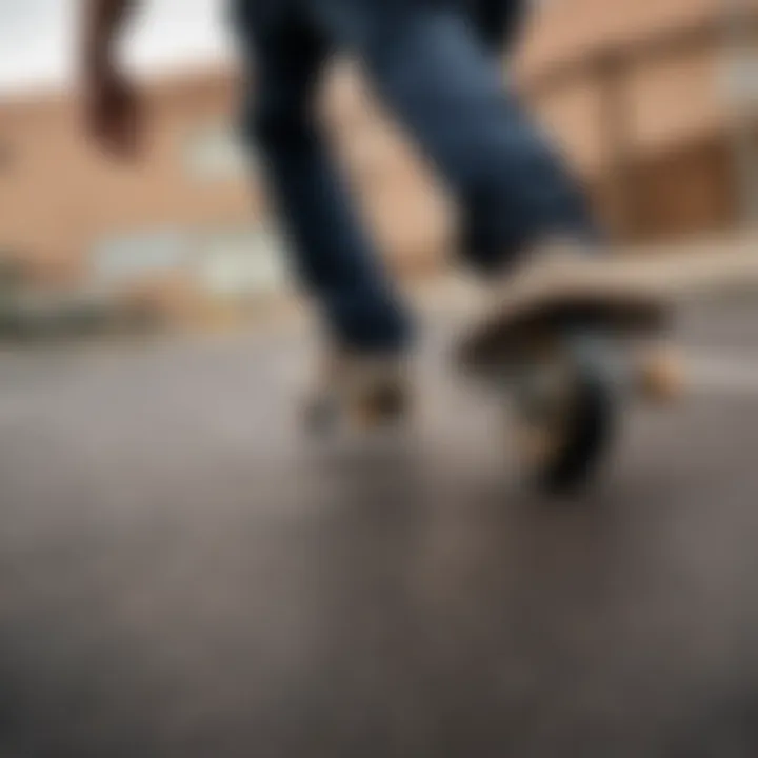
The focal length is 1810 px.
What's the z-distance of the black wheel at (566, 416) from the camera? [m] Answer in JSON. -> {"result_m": 1.59}
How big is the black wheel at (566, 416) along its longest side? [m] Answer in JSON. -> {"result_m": 0.14}
